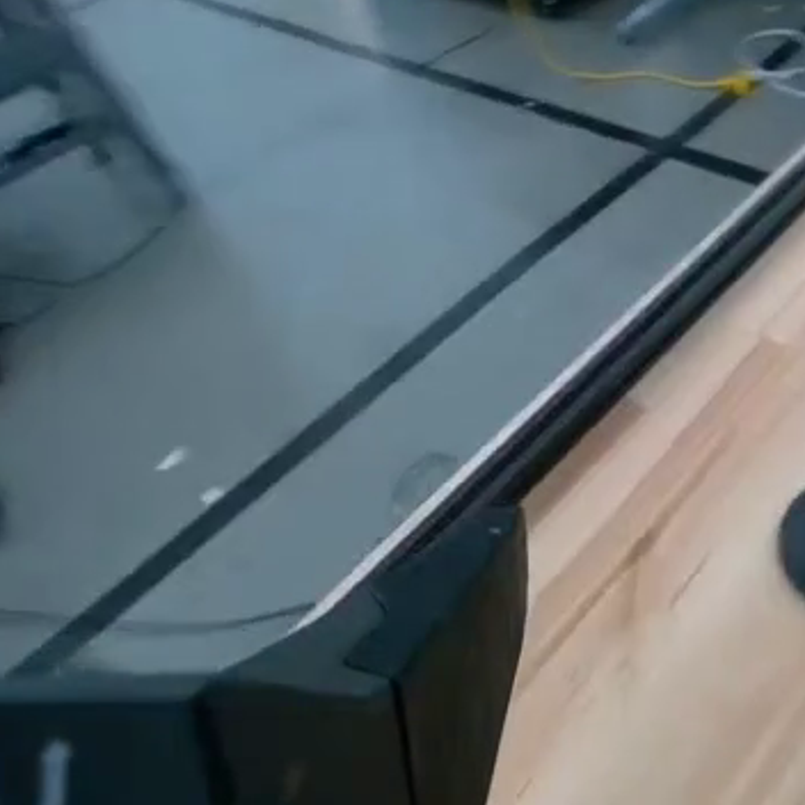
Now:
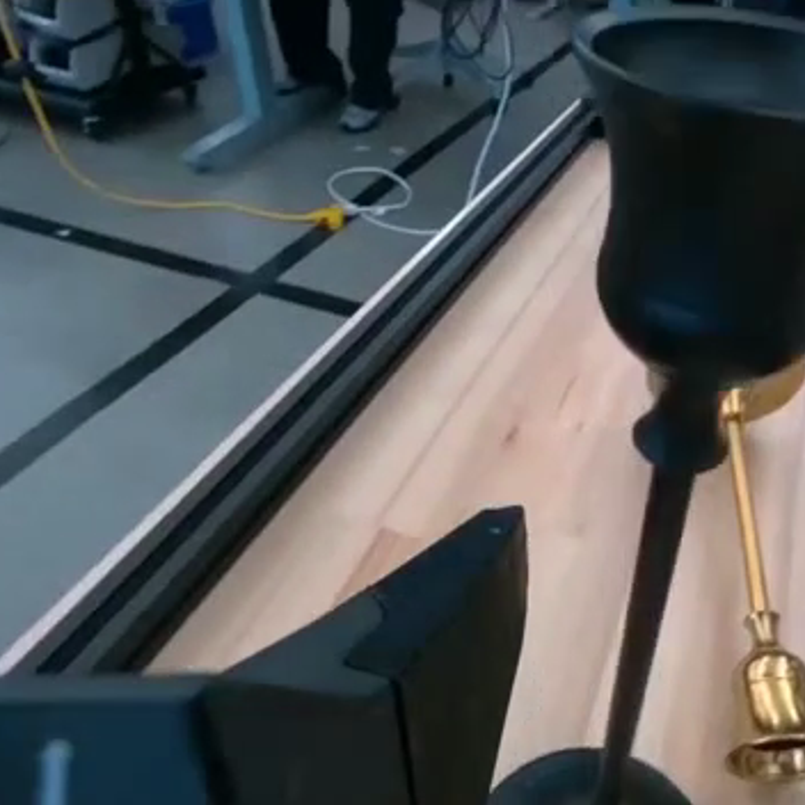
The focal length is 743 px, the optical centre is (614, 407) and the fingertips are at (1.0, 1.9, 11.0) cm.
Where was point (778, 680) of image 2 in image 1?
out of view
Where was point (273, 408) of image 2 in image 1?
[683, 271]
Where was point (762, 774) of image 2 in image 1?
out of view
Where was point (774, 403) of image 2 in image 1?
out of view
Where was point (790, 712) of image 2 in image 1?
out of view
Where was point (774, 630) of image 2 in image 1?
out of view
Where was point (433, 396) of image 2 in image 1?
out of view
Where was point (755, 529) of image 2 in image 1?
out of view
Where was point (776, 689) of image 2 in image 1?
out of view
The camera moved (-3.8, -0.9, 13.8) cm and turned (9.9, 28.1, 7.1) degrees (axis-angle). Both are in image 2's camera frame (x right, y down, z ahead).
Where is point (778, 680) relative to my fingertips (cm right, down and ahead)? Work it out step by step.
Match in image 1: out of view, so can't triangulate
Depth by eye: about 22.5 cm
Right of the camera = (x - centre x) * depth / focal length = (778 - 614) * 22.5 / 743 = 5.0 cm
Down from the camera = (y - centre y) * depth / focal length = (680 - 407) * 22.5 / 743 = 8.3 cm
From the fingertips = (right, down, depth) - fingertips = (5.0, 8.3, 22.5) - (1.0, 1.9, 11.0) = (4.0, 6.4, 11.5) cm
Between the fingers? no
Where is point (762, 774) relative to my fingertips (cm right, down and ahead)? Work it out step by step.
Match in image 1: out of view, so can't triangulate
Depth by eye: about 21.2 cm
Right of the camera = (x - centre x) * depth / focal length = (762 - 614) * 21.2 / 743 = 4.2 cm
Down from the camera = (y - centre y) * depth / focal length = (774 - 407) * 21.2 / 743 = 10.5 cm
From the fingertips = (right, down, depth) - fingertips = (4.2, 10.5, 21.2) - (1.0, 1.9, 11.0) = (3.2, 8.6, 10.2) cm
Between the fingers? no
